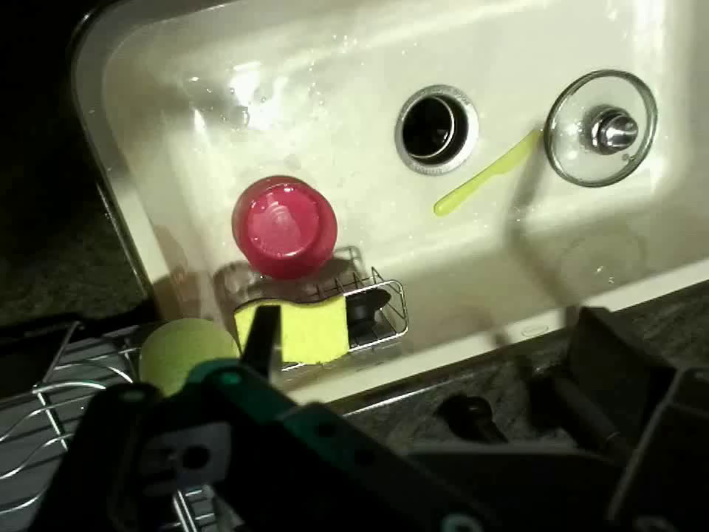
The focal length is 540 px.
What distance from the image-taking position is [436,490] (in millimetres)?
75

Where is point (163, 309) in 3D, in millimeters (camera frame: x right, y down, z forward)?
(-170, 38, 473)

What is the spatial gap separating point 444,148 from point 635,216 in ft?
0.911

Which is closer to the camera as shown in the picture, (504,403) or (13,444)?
(13,444)

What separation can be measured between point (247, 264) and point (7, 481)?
0.345 meters

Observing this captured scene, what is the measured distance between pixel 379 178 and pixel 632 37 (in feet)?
1.173

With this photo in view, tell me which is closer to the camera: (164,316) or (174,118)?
(164,316)

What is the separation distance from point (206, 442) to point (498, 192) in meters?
0.669

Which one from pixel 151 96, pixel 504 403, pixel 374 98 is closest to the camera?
pixel 151 96

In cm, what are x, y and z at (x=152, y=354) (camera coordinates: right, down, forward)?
(-13.7, 6.0, 35.9)

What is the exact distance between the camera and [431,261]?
2.368 feet

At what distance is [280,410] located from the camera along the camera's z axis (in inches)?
3.82

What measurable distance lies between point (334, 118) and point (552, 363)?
0.370m

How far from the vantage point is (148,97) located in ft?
1.769

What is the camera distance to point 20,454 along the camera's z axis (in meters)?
0.437

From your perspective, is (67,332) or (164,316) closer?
(67,332)

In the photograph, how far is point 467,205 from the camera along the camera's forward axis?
0.727 m

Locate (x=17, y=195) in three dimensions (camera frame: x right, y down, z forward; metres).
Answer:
(-0.261, -0.055, 0.406)

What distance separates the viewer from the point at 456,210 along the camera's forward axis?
0.725 meters

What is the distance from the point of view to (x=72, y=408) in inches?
17.51

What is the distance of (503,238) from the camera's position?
739 millimetres

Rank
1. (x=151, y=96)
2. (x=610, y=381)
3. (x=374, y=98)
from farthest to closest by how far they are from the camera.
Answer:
(x=374, y=98) > (x=151, y=96) > (x=610, y=381)
